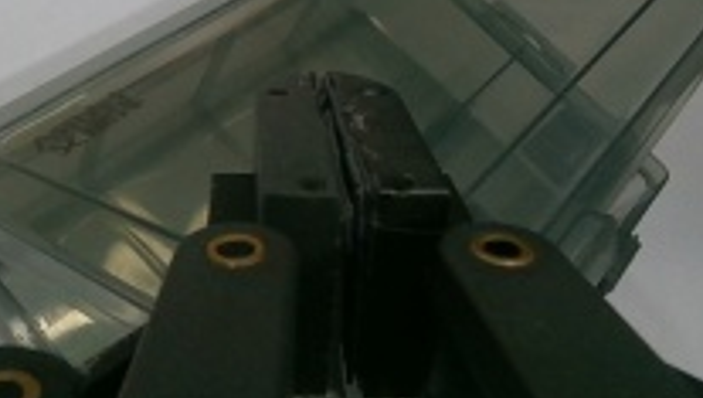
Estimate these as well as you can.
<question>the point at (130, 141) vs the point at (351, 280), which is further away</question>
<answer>The point at (130, 141) is farther.</answer>
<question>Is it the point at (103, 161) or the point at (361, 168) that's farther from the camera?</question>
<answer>The point at (103, 161).</answer>
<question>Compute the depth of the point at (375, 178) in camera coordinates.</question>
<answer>Roughly 8.4 cm.</answer>
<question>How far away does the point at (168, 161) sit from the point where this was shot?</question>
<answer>Somewhere near 23.0 cm.</answer>
